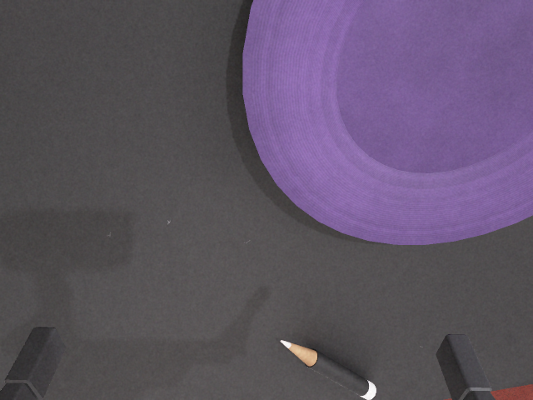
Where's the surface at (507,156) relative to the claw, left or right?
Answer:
Right.
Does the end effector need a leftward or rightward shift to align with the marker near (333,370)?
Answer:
Right.
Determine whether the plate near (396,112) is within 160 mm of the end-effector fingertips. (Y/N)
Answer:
Y.
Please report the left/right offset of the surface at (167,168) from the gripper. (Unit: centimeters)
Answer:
4.4 cm to the left.
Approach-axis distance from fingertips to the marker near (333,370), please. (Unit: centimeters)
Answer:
8.5 cm.
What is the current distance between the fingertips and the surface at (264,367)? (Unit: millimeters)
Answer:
212 mm.
